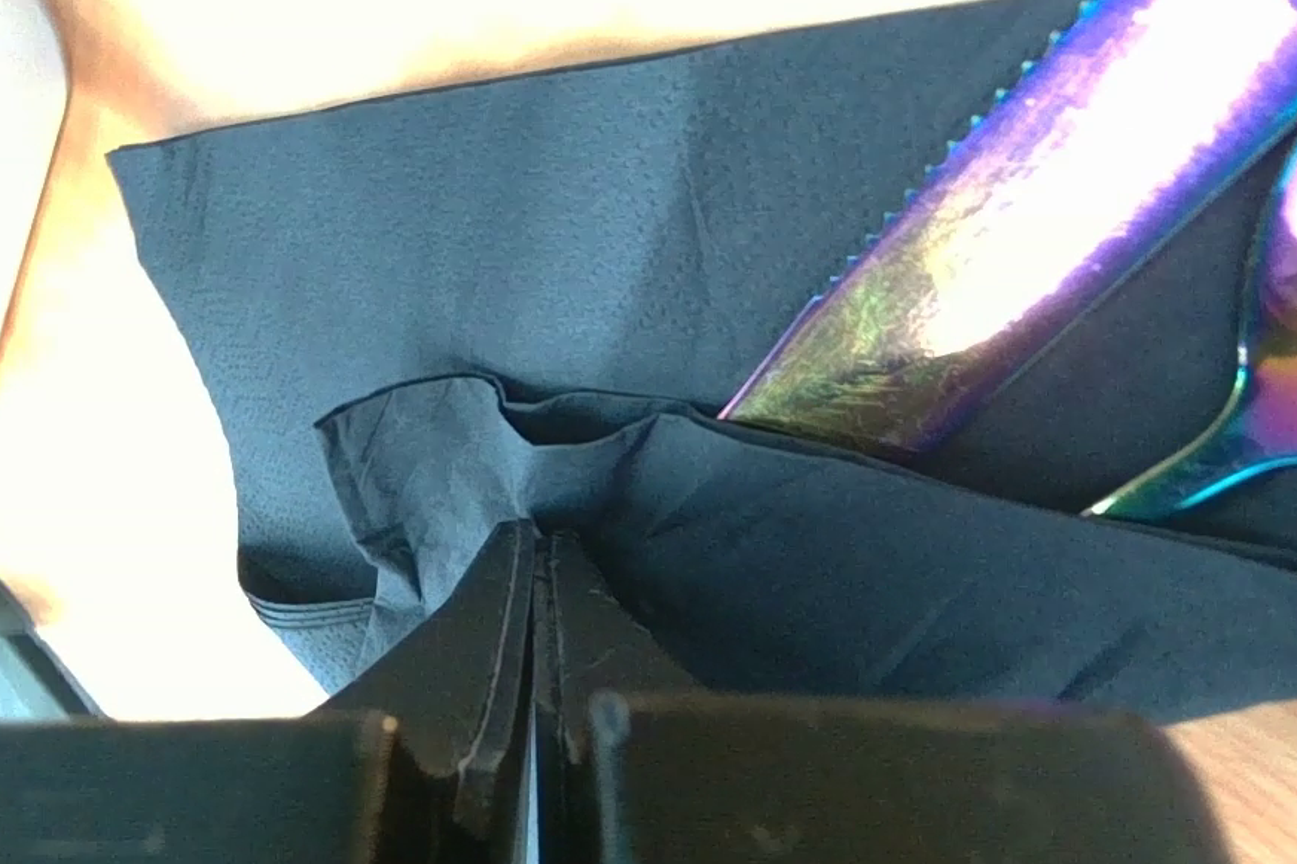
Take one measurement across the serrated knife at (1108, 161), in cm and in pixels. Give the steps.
Actual size ≈ 1.9 cm
Edge pixels: (1024, 72), (1172, 228)
Size in pixels = √((1172 - 1024)² + (228 - 72)²) = 215 px
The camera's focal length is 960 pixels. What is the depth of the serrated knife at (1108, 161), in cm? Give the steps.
Depth = focal length × actual size / size in pixels = 960 × 1.9 / 215 = 8.5 cm
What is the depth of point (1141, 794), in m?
0.03
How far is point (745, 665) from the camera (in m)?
0.13
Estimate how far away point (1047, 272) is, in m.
0.09
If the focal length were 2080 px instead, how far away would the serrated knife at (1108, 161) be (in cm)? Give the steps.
Depth = focal length × actual size / size in pixels = 2080 × 1.9 / 215 = 18.4 cm
